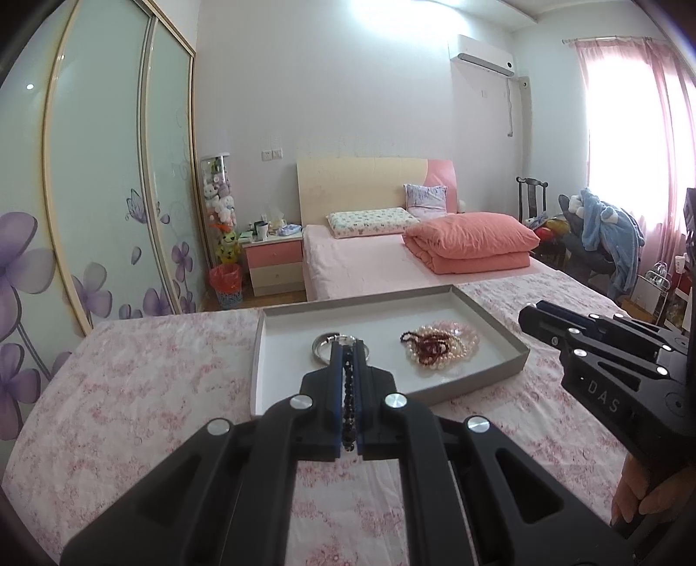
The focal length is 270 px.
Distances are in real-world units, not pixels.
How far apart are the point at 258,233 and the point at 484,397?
2.002 m

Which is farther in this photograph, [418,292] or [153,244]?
[153,244]

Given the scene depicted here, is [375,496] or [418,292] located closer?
[375,496]

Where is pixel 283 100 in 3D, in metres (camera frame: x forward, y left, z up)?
(1.816, 0.530, 1.538)

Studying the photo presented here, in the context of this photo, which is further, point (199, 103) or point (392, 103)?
point (392, 103)

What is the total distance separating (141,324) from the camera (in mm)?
413

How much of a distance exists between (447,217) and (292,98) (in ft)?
5.281

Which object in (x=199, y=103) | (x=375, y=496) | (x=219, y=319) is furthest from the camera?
(x=199, y=103)

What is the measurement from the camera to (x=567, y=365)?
0.290 ft

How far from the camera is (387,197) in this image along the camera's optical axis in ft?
7.402

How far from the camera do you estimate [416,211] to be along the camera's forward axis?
216.3cm

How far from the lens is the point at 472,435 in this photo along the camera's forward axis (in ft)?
0.200

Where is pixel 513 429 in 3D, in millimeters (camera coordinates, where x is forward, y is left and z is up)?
(207, -173, -151)

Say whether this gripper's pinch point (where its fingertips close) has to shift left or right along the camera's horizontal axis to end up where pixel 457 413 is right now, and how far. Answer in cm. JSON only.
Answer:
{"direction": "right", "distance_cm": 11.7}

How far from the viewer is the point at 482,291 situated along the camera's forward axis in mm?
490

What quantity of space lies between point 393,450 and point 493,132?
3.198 m

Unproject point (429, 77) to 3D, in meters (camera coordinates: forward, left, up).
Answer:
(1.923, -0.798, 1.994)

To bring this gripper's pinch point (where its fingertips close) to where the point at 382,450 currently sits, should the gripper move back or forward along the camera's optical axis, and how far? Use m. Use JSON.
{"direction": "back", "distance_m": 0.065}

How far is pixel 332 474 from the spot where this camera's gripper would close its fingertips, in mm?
146

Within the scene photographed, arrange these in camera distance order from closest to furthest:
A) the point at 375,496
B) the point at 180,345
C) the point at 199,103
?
the point at 375,496, the point at 180,345, the point at 199,103

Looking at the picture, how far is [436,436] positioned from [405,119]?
2590mm

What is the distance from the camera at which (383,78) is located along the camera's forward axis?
6.152ft

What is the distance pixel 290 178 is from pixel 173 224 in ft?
3.442

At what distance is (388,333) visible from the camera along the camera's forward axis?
0.380 m

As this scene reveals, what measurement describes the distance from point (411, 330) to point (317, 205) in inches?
77.03

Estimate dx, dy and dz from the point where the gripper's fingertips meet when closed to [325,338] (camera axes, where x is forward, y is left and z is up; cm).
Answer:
(23.4, 3.0, -4.0)

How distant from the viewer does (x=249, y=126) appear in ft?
6.044
